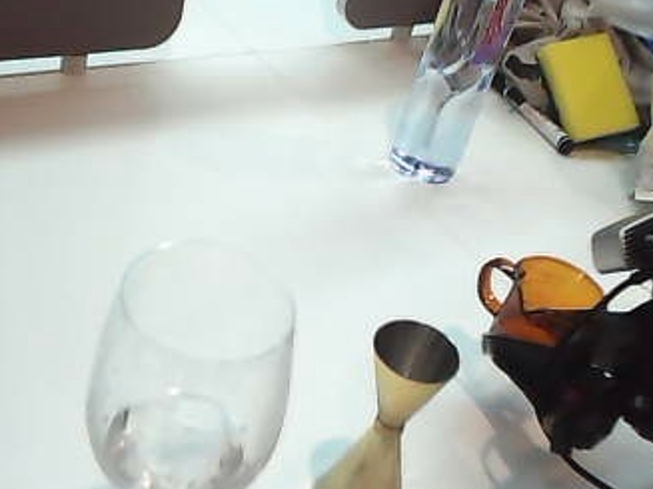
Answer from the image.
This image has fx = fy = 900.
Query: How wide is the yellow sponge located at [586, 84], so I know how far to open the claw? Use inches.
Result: About 2.8 inches
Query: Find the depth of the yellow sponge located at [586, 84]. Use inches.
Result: About 35.7 inches
